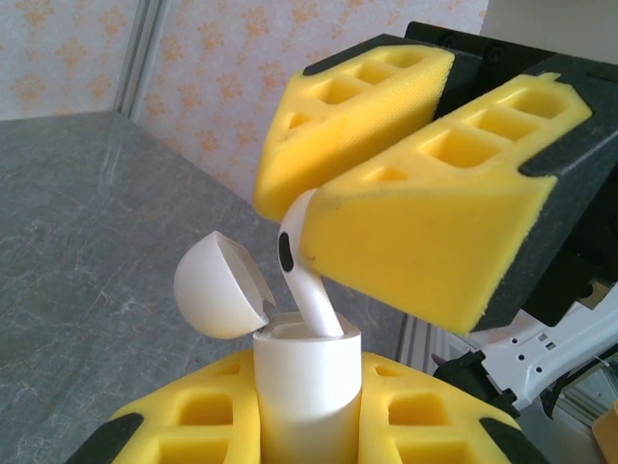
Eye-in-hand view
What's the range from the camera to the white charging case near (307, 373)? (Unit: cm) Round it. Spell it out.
six centimetres
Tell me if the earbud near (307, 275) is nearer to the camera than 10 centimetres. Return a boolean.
true
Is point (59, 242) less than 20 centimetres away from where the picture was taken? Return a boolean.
false
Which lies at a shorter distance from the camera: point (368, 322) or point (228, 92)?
point (368, 322)
